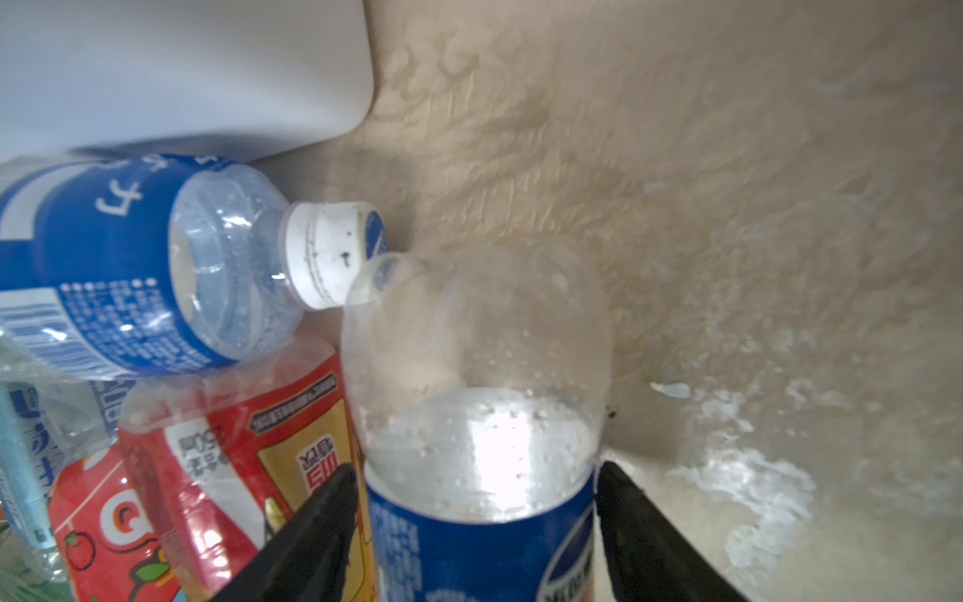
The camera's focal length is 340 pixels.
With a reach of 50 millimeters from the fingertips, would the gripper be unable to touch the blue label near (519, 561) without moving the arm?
Nope

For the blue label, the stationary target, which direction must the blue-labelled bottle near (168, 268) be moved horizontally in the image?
Right

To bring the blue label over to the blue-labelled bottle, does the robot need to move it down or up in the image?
Up

